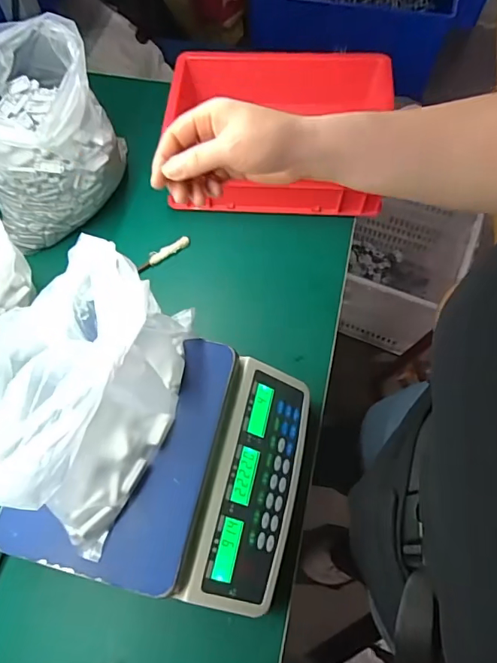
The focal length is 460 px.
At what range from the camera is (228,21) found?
5.357ft

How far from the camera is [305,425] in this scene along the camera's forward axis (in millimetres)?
542

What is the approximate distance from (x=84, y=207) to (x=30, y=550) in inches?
17.62

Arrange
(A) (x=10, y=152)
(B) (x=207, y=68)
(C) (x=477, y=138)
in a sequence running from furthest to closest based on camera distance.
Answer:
(B) (x=207, y=68), (A) (x=10, y=152), (C) (x=477, y=138)

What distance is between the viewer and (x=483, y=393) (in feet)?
1.15

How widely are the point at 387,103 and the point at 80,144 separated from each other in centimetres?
53.0

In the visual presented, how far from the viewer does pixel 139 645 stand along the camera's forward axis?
0.47 metres

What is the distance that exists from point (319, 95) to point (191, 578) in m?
0.75

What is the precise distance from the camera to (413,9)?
5.365ft

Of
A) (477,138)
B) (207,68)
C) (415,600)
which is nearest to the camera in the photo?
(415,600)

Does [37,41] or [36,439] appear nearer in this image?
[36,439]

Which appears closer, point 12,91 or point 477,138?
point 477,138

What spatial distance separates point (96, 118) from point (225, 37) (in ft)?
4.58

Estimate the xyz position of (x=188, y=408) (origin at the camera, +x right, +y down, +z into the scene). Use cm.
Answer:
(-6.3, 8.0, 47.1)

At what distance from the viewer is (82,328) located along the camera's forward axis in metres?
0.38

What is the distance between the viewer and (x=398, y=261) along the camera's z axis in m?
1.46

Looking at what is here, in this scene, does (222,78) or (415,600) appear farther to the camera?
(222,78)

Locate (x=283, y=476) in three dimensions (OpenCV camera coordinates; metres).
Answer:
(0.038, 0.160, 0.500)

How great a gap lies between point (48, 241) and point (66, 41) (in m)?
0.26

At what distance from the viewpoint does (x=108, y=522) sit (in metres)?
0.41

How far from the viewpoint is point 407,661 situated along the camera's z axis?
12.97 inches

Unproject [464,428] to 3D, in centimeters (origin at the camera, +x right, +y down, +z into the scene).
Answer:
(16.4, 7.4, 35.3)

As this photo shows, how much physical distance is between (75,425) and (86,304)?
0.14m
